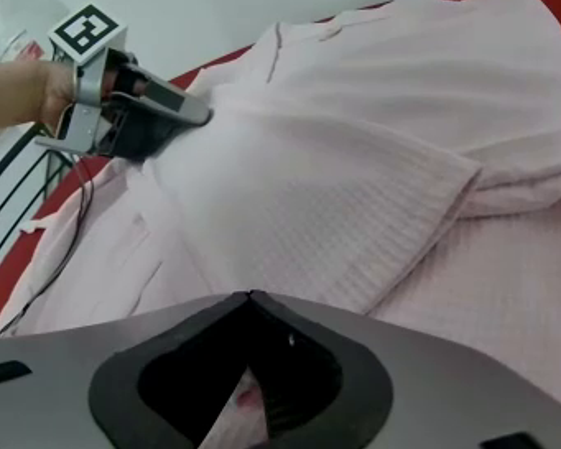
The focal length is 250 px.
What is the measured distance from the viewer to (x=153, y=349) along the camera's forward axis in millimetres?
67

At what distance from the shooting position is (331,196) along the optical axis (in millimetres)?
125

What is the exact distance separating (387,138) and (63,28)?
11.89 inches

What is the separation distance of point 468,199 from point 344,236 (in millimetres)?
54

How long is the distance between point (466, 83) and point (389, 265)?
0.122 metres

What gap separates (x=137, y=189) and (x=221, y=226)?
0.416 feet

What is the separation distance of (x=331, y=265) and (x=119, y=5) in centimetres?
74.6

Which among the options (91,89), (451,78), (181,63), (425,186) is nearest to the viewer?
(425,186)

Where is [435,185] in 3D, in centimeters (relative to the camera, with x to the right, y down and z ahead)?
(6.7, -1.5, 10.0)

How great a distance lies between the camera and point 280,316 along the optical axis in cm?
9.5

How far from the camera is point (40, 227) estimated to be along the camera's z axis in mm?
367

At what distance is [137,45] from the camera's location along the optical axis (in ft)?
1.620

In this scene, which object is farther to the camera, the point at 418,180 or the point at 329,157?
the point at 329,157

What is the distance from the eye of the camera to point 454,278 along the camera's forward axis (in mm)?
82

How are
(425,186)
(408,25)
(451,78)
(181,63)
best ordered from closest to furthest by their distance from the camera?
(425,186), (451,78), (408,25), (181,63)

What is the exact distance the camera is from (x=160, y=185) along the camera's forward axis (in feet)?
0.667

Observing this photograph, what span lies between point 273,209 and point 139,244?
0.386 feet

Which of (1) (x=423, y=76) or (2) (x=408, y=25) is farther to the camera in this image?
(2) (x=408, y=25)

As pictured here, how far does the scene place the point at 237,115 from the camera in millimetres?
214

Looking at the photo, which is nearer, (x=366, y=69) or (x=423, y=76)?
(x=423, y=76)

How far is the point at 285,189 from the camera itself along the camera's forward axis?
5.69 inches

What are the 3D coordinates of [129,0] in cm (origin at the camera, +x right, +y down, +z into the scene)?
(-35.4, -52.0, 36.9)

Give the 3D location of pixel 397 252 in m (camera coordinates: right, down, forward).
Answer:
(0.046, 0.012, 0.098)
